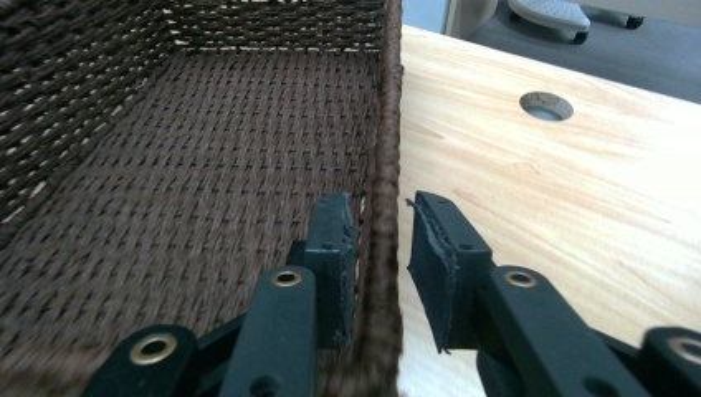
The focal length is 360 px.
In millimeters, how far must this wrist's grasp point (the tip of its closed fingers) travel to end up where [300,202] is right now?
151

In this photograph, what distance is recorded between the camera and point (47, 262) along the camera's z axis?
232 mm

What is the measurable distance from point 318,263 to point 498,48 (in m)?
1.81

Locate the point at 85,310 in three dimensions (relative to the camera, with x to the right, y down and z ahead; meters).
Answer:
(-0.155, 0.065, 0.210)

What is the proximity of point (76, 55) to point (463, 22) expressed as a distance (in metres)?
1.57

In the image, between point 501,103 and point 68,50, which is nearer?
point 68,50

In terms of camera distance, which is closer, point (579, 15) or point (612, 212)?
point (612, 212)

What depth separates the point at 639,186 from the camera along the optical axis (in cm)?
28.0

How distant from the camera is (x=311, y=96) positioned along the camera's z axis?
340 millimetres

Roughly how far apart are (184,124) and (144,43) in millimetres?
110

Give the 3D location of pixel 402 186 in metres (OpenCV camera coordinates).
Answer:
(0.042, -0.011, 0.284)

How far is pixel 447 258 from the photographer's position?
79 millimetres

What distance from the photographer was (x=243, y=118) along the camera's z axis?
0.33m

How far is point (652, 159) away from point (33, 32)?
1.593 ft

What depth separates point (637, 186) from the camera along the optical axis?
0.919 feet

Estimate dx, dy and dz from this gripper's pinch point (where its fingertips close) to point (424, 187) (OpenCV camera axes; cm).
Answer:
(5.0, -1.7, 17.1)

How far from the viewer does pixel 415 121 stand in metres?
0.34

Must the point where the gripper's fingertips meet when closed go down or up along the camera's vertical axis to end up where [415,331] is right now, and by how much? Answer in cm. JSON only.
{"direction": "down", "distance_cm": 6.8}

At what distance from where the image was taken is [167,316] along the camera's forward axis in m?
0.20

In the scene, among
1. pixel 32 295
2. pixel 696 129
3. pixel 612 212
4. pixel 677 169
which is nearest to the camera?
pixel 32 295

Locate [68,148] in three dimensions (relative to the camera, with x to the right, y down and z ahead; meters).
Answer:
(-0.223, -0.041, 0.283)

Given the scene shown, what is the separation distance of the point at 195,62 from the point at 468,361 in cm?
38.5

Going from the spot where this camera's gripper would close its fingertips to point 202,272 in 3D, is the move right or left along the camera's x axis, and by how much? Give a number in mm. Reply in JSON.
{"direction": "left", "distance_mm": 100}

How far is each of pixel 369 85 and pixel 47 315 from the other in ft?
0.98

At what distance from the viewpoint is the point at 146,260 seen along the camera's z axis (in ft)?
0.76

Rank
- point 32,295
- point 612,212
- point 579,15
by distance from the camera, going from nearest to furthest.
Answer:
point 32,295 < point 612,212 < point 579,15

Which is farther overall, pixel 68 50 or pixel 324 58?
pixel 324 58
